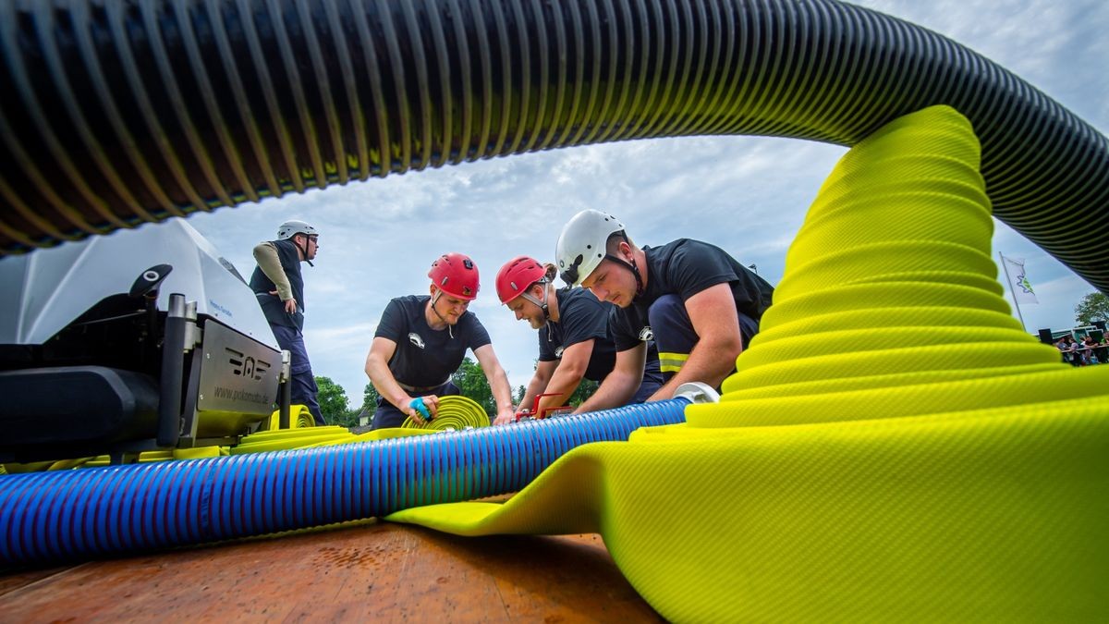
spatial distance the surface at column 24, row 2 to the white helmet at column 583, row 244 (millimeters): 1760
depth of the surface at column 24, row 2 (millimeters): 792
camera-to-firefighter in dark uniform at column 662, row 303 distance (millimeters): 2186
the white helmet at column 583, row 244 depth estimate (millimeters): 2365
